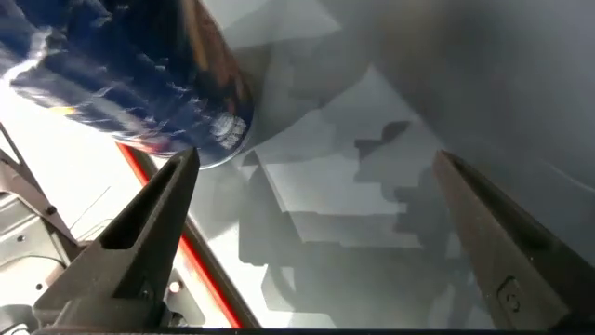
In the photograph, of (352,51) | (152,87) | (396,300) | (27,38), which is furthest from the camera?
(352,51)

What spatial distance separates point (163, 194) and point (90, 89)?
0.114ft

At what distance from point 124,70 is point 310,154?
0.123 meters

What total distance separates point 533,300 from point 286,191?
129mm

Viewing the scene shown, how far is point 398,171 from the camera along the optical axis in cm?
18.5

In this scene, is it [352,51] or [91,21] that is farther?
[352,51]

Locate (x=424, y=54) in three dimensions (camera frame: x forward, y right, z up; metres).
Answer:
(0.200, 0.085, 0.074)

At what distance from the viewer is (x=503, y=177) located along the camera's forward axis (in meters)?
0.184

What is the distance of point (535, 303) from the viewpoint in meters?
0.070

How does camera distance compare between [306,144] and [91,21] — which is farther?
[306,144]

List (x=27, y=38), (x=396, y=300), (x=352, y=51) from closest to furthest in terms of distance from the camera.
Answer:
(x=27, y=38)
(x=396, y=300)
(x=352, y=51)

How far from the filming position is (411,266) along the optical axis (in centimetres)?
17.4

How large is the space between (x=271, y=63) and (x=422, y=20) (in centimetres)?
10.6

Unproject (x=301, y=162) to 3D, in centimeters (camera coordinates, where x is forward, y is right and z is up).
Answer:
(18.7, 0.4, 0.3)

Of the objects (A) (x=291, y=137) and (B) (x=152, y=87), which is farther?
(A) (x=291, y=137)

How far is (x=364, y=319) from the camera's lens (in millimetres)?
168

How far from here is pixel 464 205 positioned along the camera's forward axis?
10.2cm

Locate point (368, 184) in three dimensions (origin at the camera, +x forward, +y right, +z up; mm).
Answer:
(184, 44, -11)

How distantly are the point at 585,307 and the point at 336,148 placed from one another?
137 mm

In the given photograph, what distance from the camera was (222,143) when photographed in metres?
0.160

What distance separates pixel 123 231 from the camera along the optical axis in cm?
8.3

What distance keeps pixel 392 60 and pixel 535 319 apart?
0.168 metres

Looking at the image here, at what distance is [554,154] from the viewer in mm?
185
